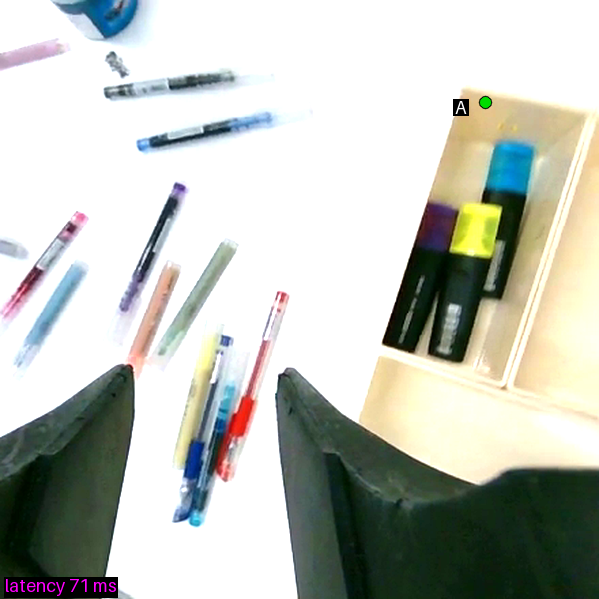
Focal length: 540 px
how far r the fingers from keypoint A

28.0 cm

